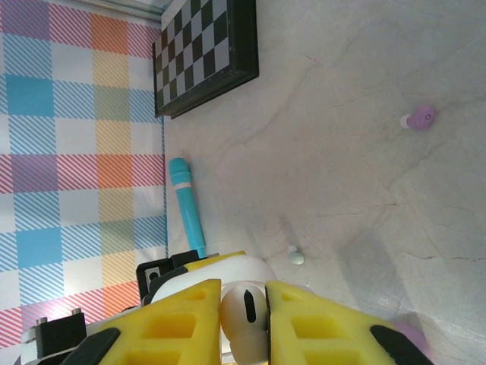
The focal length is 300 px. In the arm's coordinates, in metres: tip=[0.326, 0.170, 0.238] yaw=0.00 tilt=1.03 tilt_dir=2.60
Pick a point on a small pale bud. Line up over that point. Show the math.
Small pale bud: at (296, 257)
Where the gripper would land: (244, 296)
Error right in the picture ≈ -0.200 m, after correcting for the viewing angle (in raw pixels, the point is right of the landing spot)
Error up in the picture ≈ -0.062 m, after correcting for the viewing angle (in raw pixels, the point is above the landing spot)
Picture right, in the arm's axes = (cos(yaw), sin(yaw)) = (cos(0.00), sin(0.00)) = (1.000, 0.000)
Picture up, in the arm's axes = (-sin(yaw), cos(yaw)) = (0.000, 1.000)
Move = error right × picture right + error up × picture up = -0.200 × (1.000, 0.000) + (-0.062) × (0.000, 1.000) = (-0.200, -0.062) m
Target = tip + move = (0.326, 0.170) + (-0.200, -0.062) = (0.126, 0.108) m
Length of the move = √((-0.200)² + (-0.062)²) = 0.209 m
Already lined up (within 0.02 m)? 0.209 ≥ 0.02, so no
